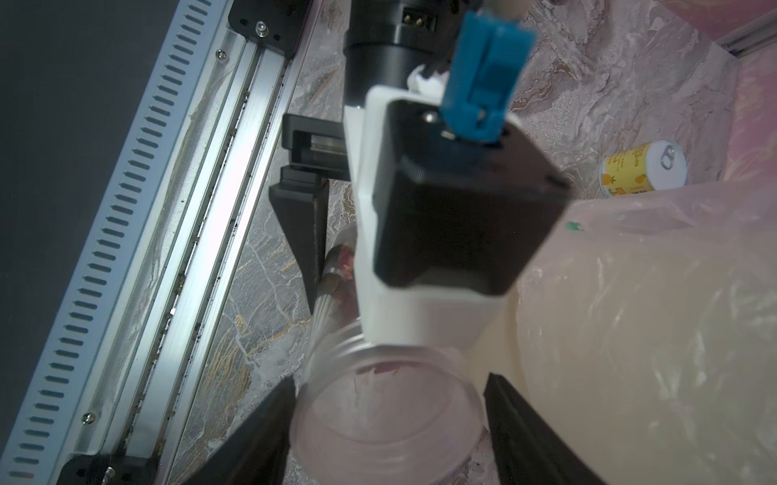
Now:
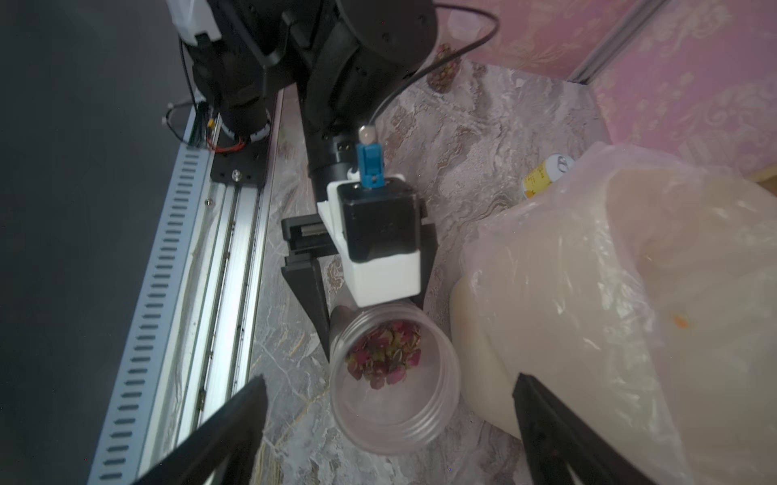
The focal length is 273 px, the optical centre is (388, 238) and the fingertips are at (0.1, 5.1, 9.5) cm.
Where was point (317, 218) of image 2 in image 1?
[338, 131]
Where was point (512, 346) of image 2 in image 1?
[553, 389]
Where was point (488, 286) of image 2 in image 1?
[544, 292]
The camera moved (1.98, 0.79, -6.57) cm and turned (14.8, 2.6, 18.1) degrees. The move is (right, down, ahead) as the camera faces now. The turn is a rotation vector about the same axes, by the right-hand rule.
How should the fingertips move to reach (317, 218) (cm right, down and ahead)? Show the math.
Same point in image 1: (338, 131)
Lens distortion: small
Corrected for the turn = (338, 131) rotated by (-14.8, -2.6, -18.1) degrees = (310, 226)
Shift in y = 226 − 218 = 8 px, too small to triangulate
Estimated depth ≈ 18.6 cm
Right of the camera ≈ -4.9 cm
Down from the camera ≈ -1.2 cm
From the fingertips = (right, down, depth) − fingertips = (-4.9, -1.2, 18.6) − (0.1, 5.1, 9.5) = (-5.0, -6.3, 9.1) cm
Is that point where the fingertips would close? no
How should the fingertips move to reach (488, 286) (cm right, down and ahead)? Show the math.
Same point in image 1: (544, 292)
Lens distortion: small
Corrected for the turn = (544, 292) rotated by (-14.8, -2.6, -18.1) degrees = (558, 314)
Shift in x = 558 − 488 = 70 px
Pixels from centre = 558 − 388 = 170 px
Depth = (focal length × move right − pixels from centre × move ahead) ÷ shift = (273 × 1.98 − 170 × (-6.57)) ÷ 70 = (540.54 − (-1116.9)) ÷ 70 = 1657.44 ÷ 70 = 23.7 cm
Right of the camera ≈ 8.7 cm
Down from the camera ≈ 3.9 cm
From the fingertips = (right, down, depth) − fingertips = (8.7, 3.9, 23.7) − (0.1, 5.1, 9.5) = (8.6, -1.2, 14.2) cm
Is that point where the fingertips would close? no
